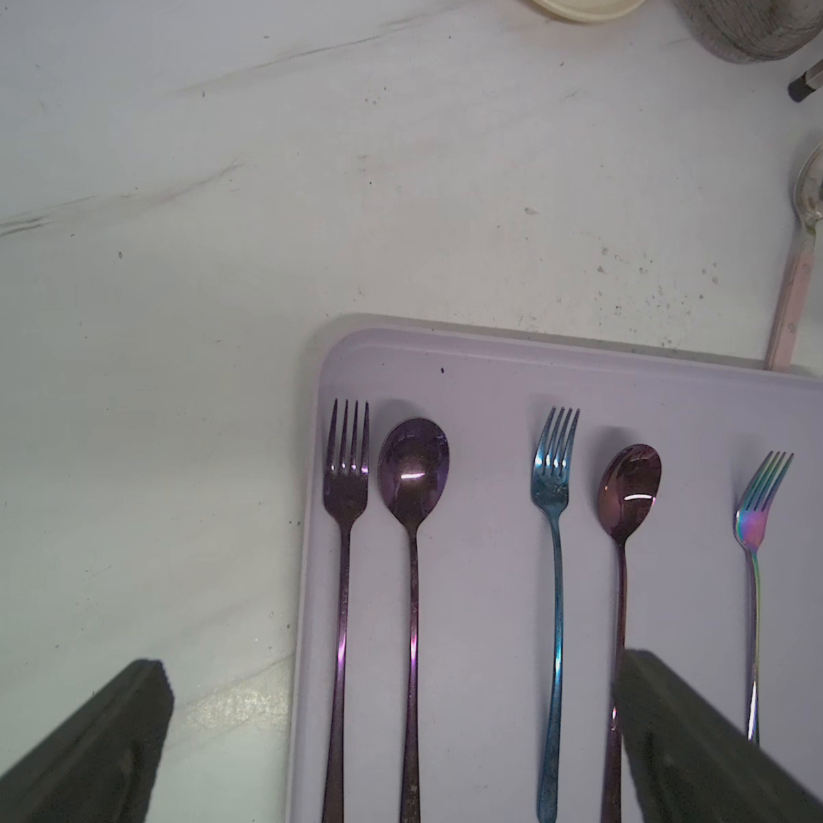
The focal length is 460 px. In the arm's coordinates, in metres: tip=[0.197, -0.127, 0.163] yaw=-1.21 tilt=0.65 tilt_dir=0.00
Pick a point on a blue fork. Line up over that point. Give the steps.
Blue fork: at (549, 487)
Going straight down, the gripper lands at: (286, 552)
Gap right in the image ≈ 0.150 m
Gap up in the image ≈ 0.030 m
Image right, in the arm's axes = (cos(yaw), sin(yaw)) = (cos(-1.21), sin(-1.21)) = (0.353, -0.936)
Image up, in the arm's axes = (-sin(yaw), cos(yaw)) = (0.936, 0.353)
Move = gap right · image right + gap up · image up = 0.150 · (0.353, -0.936) + 0.030 · (0.936, 0.353) = (0.081, -0.130) m
Target = tip + move = (0.197, -0.127) + (0.081, -0.130) = (0.278, -0.257) m
Distance to move = √(0.081² + (-0.130)²) = 0.153 m
Already lined up (within 0.02 m)? 0.153 ≥ 0.02, so no
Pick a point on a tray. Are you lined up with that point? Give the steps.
Tray: at (714, 415)
Going straight down, the gripper lands at: (286, 552)
Gap right in the image ≈ 0.280 m
Gap up in the image ≈ 0.073 m
Image right, in the arm's axes = (cos(yaw), sin(yaw)) = (cos(-1.21), sin(-1.21)) = (0.353, -0.936)
Image up, in the arm's axes = (-sin(yaw), cos(yaw)) = (0.936, 0.353)
Move = gap right · image right + gap up · image up = 0.280 · (0.353, -0.936) + 0.073 · (0.936, 0.353) = (0.167, -0.236) m
Target = tip + move = (0.197, -0.127) + (0.167, -0.236) = (0.364, -0.363) m
Distance to move = √(0.167² + (-0.236)²) = 0.289 m
Lined up (within 0.02 m)? 0.289 ≥ 0.02, so no
